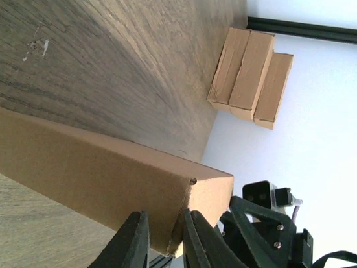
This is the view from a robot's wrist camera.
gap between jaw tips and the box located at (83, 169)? Distance from the fingertips to the box located at (83, 169): 4 centimetres.
